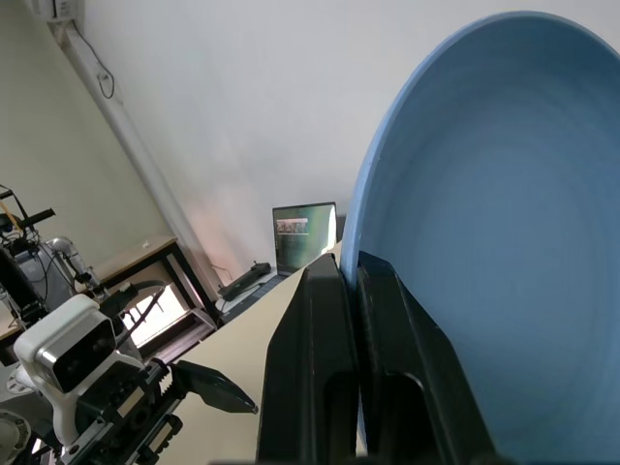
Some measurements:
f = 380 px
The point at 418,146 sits 120mm from the camera.
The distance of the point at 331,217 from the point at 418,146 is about 839mm.
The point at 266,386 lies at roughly 62mm from the camera.
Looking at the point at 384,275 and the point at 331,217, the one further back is the point at 331,217.
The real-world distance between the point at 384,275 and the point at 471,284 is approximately 69mm.
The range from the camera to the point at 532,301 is 147mm.
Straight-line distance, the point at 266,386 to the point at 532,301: 126mm.
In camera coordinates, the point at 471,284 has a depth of 133mm.
